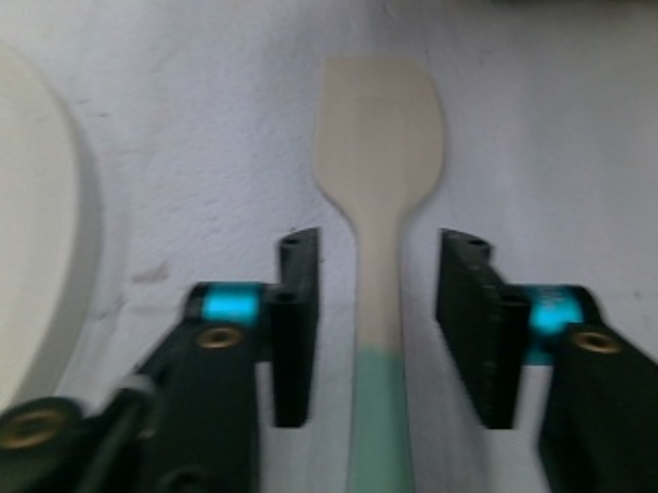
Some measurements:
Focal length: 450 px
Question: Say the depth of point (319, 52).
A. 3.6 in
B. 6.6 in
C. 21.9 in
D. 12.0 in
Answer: B.

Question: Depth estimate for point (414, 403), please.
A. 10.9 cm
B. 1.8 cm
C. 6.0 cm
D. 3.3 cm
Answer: A.

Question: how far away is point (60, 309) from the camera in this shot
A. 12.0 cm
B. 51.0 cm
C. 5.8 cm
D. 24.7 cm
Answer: A.

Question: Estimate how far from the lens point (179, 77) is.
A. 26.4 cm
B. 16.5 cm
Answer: B.

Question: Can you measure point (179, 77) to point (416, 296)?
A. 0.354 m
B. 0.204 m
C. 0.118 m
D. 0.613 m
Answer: C.

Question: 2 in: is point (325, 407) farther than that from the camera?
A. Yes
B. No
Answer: A.

